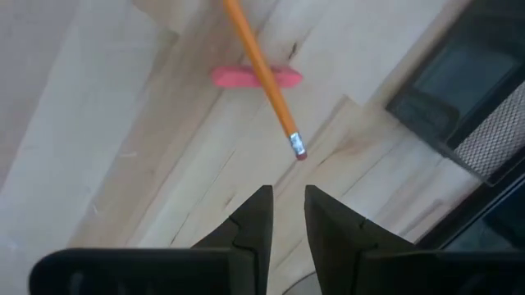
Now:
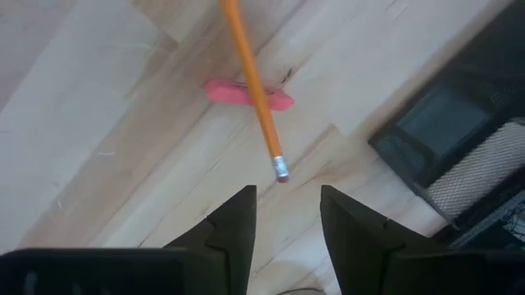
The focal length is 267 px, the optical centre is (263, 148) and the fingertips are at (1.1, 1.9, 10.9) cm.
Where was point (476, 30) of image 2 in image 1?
out of view
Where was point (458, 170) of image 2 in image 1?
[487, 124]
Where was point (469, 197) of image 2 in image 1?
[503, 151]
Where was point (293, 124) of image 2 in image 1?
[305, 100]
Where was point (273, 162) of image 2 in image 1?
[290, 141]
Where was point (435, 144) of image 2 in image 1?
[459, 102]
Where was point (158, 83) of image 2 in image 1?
[166, 78]
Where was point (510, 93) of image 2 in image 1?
out of view
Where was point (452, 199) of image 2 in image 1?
[484, 156]
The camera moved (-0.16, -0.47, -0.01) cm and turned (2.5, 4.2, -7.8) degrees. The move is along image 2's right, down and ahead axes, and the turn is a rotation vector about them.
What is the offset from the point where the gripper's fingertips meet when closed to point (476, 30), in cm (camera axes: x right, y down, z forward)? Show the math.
Match in image 1: out of view, so can't triangulate
Depth by eye ≈ 18.7 cm
Right of the camera ≈ 15.1 cm
Down from the camera ≈ -8.4 cm
From the fingertips = (right, down, depth) − fingertips = (15.1, -8.4, 18.7) − (1.1, 1.9, 10.9) = (14.0, -10.3, 7.8) cm
Between the fingers? no
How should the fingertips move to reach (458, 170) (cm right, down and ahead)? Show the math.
Match in image 1: (487, 124)
Lens distortion: small
With the camera's turn undone = (487, 124) rotated by (-2.5, -4.2, 7.8) degrees = (456, 164)
Shift in y = 164 − 170 = -6 px, too small to triangulate
Depth by eye ≈ 25.1 cm
Right of the camera ≈ 18.6 cm
Down from the camera ≈ 2.0 cm
From the fingertips = (right, down, depth) − fingertips = (18.6, 2.0, 25.1) − (1.1, 1.9, 10.9) = (17.5, 0.1, 14.2) cm
Between the fingers? no
